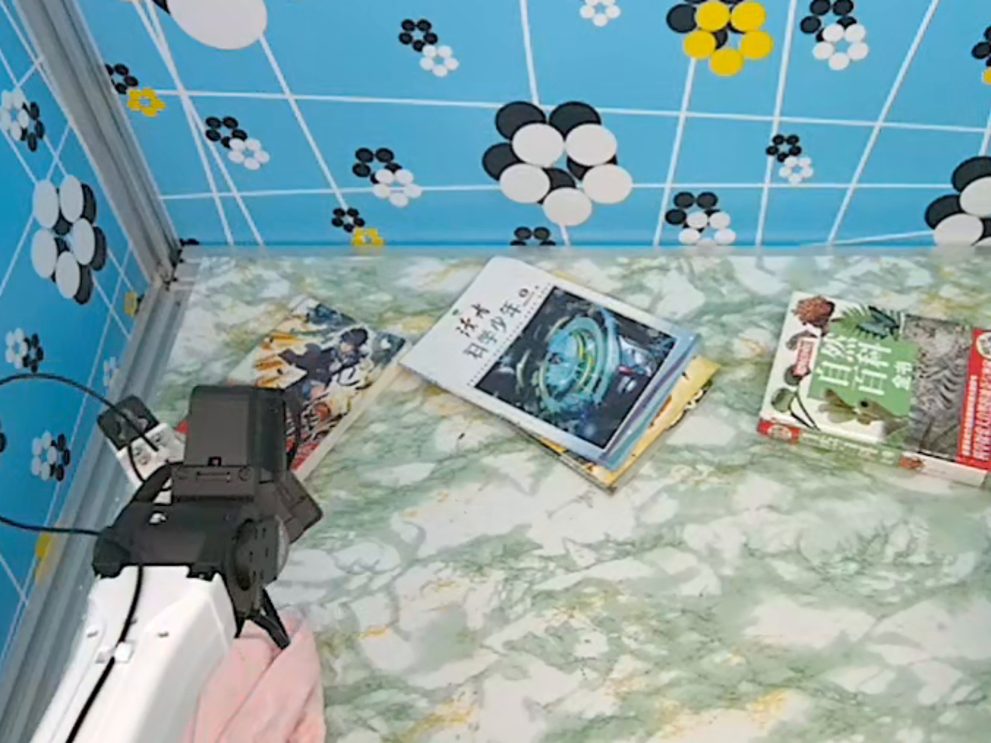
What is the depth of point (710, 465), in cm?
104.4
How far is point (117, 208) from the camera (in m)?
1.183
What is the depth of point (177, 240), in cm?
125.7
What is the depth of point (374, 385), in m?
1.085
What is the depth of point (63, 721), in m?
0.478
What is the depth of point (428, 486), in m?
1.036
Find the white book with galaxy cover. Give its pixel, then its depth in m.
(584, 372), 1.100 m
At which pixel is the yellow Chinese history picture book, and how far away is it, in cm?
(608, 474), 102.8 cm
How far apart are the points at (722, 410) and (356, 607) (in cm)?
39.9
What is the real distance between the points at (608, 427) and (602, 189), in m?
0.293
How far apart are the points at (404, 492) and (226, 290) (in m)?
0.344
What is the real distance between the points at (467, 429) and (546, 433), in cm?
8.2
